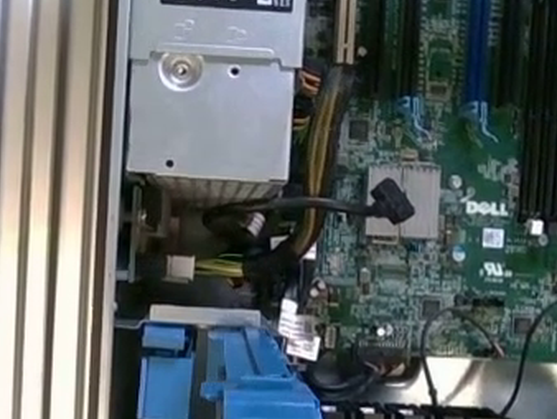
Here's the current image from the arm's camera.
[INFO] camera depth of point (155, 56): 0.251 meters
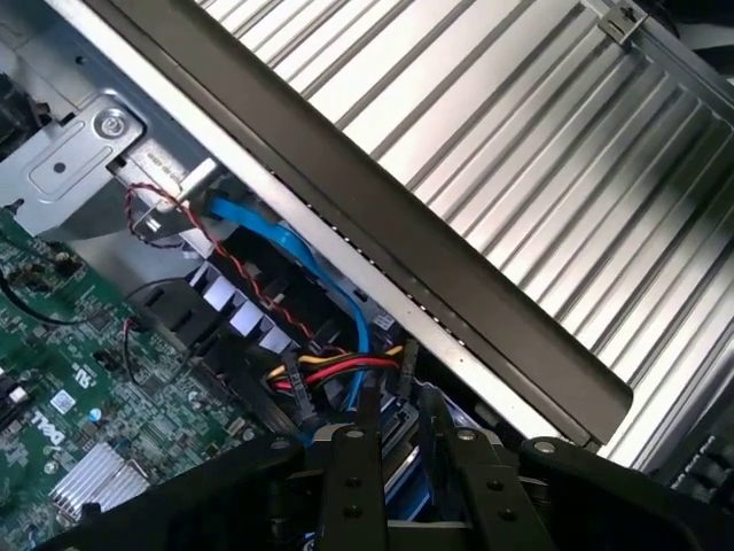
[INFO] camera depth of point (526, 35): 0.428 meters
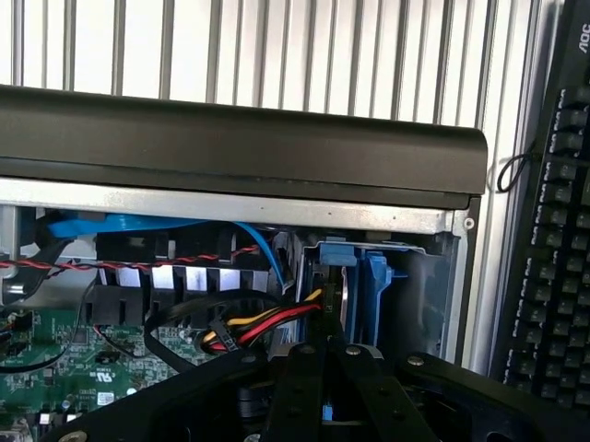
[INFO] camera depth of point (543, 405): 0.081 meters
